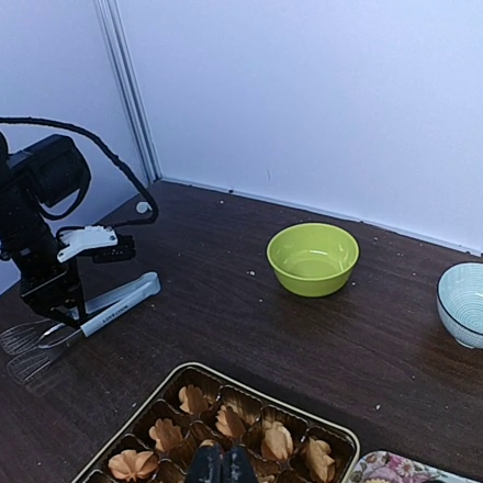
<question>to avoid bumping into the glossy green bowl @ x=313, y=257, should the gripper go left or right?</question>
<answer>left</answer>
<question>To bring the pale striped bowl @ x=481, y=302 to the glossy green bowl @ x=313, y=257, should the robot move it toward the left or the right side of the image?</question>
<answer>left</answer>
